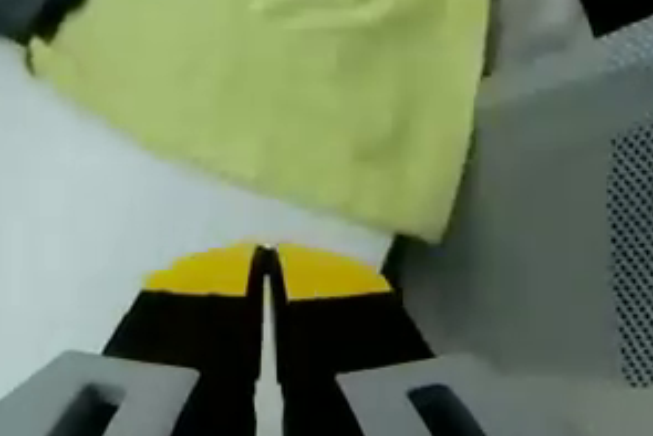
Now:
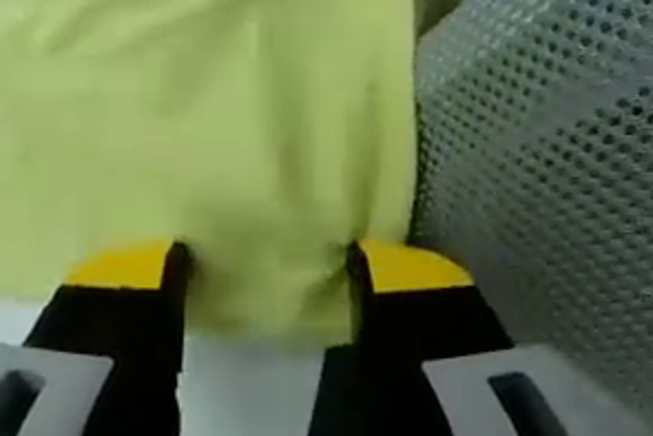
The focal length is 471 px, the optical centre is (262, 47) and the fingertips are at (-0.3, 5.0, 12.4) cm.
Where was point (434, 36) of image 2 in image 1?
[489, 84]
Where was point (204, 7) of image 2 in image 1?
[366, 25]
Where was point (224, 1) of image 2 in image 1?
[378, 24]
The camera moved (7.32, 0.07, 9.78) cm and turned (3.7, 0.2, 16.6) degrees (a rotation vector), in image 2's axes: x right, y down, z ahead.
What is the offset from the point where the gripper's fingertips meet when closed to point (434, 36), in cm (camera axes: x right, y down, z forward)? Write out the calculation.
Match in image 1: (489, 84)
Lens distortion: too large to triangulate
Depth by eye ≈ 14.0 cm
Right of the camera ≈ 5.4 cm
Down from the camera ≈ -0.4 cm
From the fingertips = (right, down, depth) − fingertips = (5.4, -0.4, 14.0) − (-0.3, 5.0, 12.4) = (5.7, -5.4, 1.6) cm
If I closed now, would that point be between the fingertips? no
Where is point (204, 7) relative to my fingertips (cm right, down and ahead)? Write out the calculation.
Match in image 1: (366, 25)
Lens distortion: small
With the camera's turn undone = (366, 25) rotated by (-3.7, -0.2, -16.6) degrees = (358, 27)
Disparity in x = 358 − 204 = 154 px
Pixels from centre = 358 − 262 = 96 px
Depth = (focal length × move right − pixels from centre × move ahead) ÷ disparity = (471 × 7.32 − 96 × 9.78) ÷ 154 = (3447.72 − 938.88) ÷ 154 = 2508.84 ÷ 154 = 16.3 cm
Right of the camera = (x − centre x) × depth ÷ focal length = (204 − 262) × 16.3 ÷ 471 = -2.0 cm
Down from the camera = (y − centre y) × depth ÷ focal length = (7 − 47) × 16.3 ÷ 471 = -1.4 cm
From the fingertips = (right, down, depth) − fingertips = (-2.0, -1.4, 16.3) − (-0.3, 5.0, 12.4) = (-1.7, -6.4, 3.9) cm
If I closed now, would that point be between the fingertips? no
